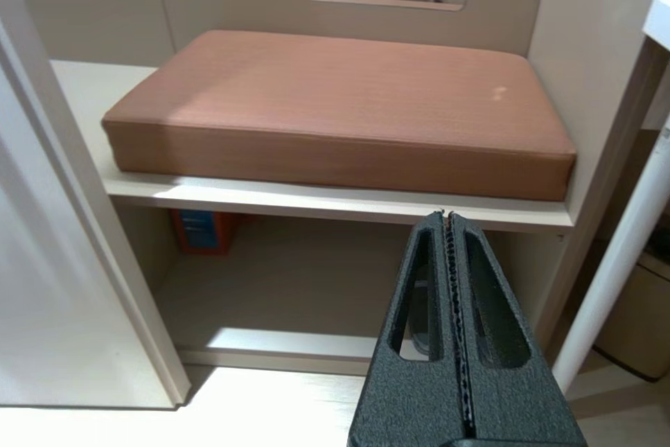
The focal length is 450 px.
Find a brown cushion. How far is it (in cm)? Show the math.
Position in the image: (269, 106)
Opposite edges: (124, 97), (563, 127)
Apparent span = √((563 − 124)² + (127 − 97)²) = 440 px
True span ≈ 66.1 cm
Depth = focal length × true span ÷ apparent span = 450 × 66.1 ÷ 440 = 67.6 cm
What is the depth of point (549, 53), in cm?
80.7
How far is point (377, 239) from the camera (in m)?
1.122
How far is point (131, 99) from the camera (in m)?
0.664
